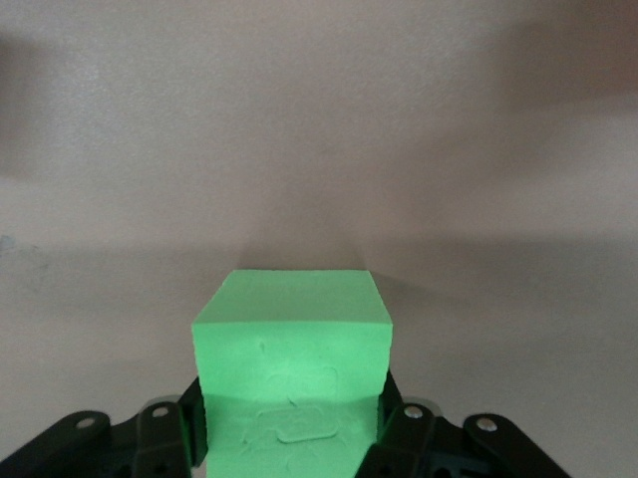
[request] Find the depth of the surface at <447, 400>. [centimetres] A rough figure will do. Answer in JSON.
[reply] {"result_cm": 19}
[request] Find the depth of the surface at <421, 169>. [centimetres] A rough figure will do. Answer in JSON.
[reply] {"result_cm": 17}
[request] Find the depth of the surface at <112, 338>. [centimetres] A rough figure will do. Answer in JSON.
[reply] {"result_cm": 18}
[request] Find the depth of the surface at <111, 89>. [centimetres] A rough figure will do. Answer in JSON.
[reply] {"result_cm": 16}
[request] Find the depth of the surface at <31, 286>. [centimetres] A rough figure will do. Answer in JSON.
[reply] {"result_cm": 18}
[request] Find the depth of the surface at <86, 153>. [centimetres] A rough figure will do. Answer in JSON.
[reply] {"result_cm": 17}
